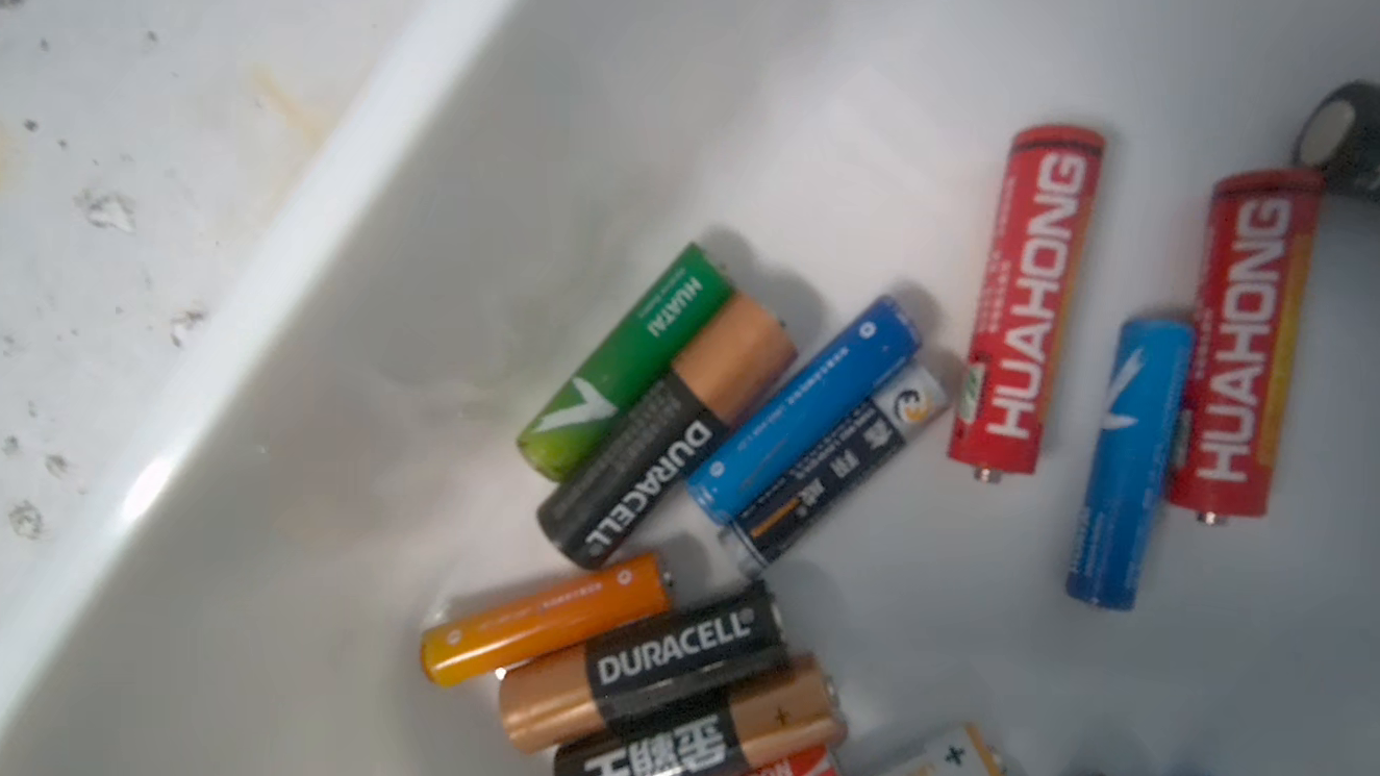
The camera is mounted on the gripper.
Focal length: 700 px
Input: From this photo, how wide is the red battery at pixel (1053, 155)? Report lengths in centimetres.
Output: approximately 1.3 centimetres
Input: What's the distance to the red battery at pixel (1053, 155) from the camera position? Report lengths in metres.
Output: approximately 0.109 metres
